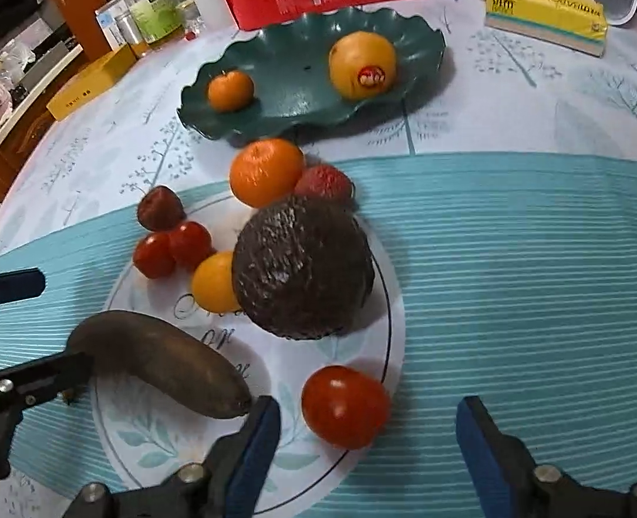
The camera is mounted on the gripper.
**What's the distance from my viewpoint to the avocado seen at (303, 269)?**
Approximately 13.0 cm.

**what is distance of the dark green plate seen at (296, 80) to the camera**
Approximately 29.4 cm.

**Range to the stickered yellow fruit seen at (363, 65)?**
Approximately 22.4 cm.

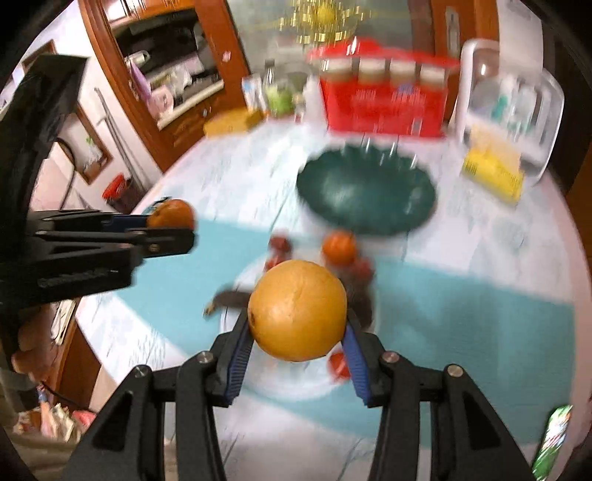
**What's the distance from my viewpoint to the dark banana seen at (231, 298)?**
Approximately 27.2 cm.

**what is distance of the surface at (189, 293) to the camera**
Approximately 31.8 cm.

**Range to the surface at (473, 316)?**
Approximately 21.4 cm.

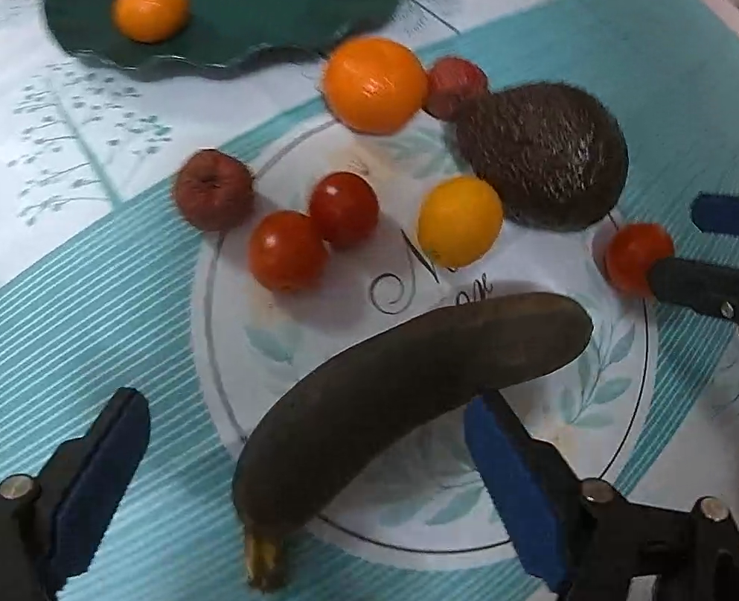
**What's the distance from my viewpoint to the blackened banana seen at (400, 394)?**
Approximately 13.4 cm.

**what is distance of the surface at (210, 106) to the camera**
Approximately 19.4 cm.

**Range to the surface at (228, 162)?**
Approximately 15.6 cm.

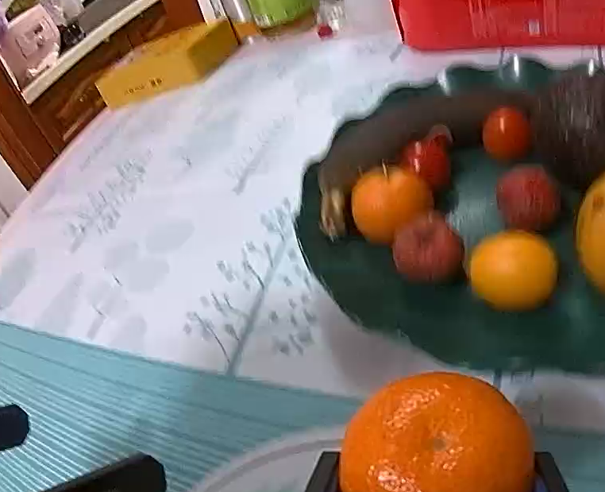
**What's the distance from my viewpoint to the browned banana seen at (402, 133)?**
Approximately 26.0 cm.

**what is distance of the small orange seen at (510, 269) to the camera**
Approximately 17.6 cm.

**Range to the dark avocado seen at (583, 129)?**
Approximately 18.8 cm.

